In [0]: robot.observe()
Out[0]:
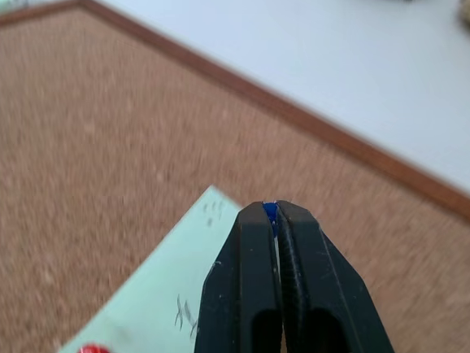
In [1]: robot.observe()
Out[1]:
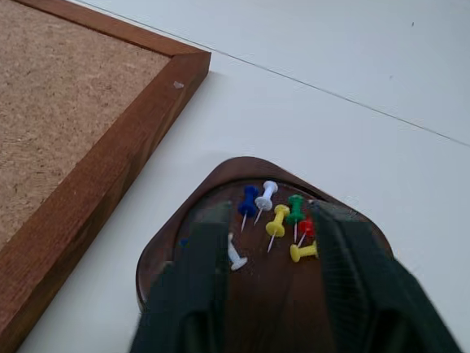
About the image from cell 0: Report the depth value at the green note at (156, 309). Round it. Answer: 11 centimeters.
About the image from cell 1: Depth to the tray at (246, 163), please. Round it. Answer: 16 centimeters.
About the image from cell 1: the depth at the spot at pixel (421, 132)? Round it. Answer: 23 centimeters.
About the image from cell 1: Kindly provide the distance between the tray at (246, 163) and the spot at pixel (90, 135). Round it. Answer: 8 centimeters.
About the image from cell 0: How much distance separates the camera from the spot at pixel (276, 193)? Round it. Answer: 15 centimeters.
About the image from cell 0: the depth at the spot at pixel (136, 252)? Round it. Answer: 12 centimeters.
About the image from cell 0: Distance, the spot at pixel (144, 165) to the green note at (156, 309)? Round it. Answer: 7 centimeters.
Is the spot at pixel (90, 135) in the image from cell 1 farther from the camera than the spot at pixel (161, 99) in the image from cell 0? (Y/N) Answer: N.
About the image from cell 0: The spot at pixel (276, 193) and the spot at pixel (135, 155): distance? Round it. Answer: 7 centimeters.
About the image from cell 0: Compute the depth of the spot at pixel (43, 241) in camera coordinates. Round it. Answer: 12 centimeters.
